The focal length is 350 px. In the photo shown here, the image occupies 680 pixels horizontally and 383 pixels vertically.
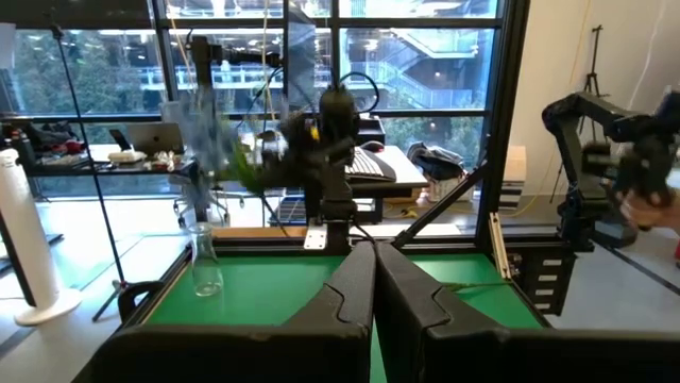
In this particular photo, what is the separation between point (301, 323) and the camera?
0.188ft

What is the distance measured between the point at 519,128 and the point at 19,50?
15.130 feet

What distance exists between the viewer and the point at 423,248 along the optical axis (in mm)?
838

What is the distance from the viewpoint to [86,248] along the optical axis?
259.7 cm

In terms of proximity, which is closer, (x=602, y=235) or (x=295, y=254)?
(x=295, y=254)

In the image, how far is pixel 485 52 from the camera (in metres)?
3.388

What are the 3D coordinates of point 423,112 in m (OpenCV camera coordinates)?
(0.820, -0.844, 3.512)

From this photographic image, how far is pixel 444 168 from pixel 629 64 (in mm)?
1938

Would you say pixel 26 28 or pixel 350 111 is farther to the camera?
pixel 26 28

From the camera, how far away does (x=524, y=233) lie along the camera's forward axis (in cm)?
90.6

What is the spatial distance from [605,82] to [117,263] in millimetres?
4216

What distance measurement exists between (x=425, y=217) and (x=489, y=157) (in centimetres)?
19.4

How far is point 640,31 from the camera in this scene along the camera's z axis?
3079mm

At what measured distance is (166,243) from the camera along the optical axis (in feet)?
8.709

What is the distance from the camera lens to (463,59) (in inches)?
134.08

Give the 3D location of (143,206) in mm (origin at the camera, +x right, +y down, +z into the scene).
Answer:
(-1937, 117, 3323)

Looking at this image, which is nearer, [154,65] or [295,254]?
[295,254]
